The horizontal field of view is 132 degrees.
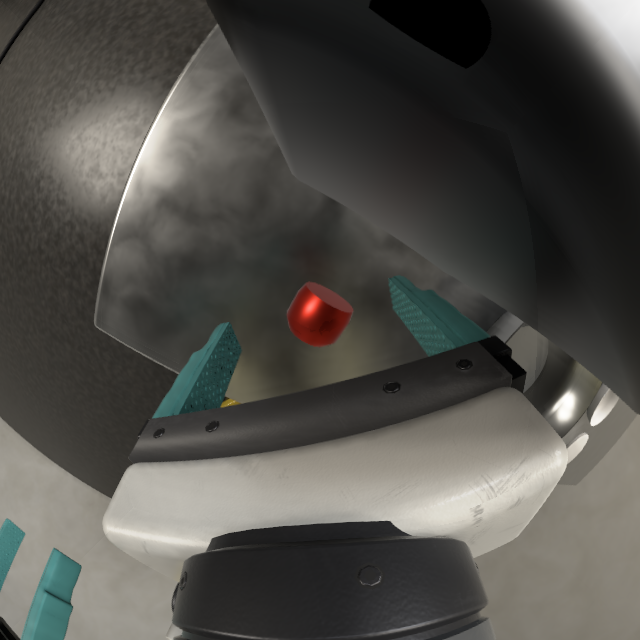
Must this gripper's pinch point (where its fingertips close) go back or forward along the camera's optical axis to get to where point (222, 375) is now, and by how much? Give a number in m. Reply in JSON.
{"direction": "back", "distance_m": 0.037}

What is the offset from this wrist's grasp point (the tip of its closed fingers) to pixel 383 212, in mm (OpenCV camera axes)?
(28, -34, -96)

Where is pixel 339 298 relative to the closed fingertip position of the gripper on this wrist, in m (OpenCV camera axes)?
(0.020, -0.013, 0.024)

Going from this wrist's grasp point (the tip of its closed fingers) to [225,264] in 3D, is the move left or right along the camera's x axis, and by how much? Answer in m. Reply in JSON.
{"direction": "left", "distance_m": 0.093}

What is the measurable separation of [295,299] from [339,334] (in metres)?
0.040

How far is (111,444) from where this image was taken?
5.311ft

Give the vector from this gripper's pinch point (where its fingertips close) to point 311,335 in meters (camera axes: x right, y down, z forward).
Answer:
(0.000, 0.013, 0.002)

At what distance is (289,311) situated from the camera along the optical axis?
0.197 meters

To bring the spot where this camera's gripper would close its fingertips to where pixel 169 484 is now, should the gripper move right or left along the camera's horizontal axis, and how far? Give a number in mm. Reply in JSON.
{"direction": "left", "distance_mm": 30}

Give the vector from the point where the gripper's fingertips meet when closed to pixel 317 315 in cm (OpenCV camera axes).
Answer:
(0.4, 0.0, -0.3)

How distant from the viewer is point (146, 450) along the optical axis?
65 millimetres

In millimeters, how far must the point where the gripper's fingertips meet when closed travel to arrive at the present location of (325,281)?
109

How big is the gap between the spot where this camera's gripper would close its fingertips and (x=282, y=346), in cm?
14.0

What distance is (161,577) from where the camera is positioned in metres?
1.615

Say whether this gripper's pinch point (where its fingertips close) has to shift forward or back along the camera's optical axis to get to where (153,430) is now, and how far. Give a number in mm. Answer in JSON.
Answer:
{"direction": "back", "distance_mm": 112}

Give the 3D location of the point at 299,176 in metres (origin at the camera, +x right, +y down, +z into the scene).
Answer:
(-0.010, -0.073, 0.128)

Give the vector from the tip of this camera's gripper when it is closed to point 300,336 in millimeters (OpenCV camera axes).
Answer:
(-8, 14, 7)

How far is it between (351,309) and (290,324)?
1.79 inches

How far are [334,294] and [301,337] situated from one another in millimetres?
44

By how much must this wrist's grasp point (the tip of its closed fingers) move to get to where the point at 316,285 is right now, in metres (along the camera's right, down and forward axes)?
(0.003, -0.023, 0.021)
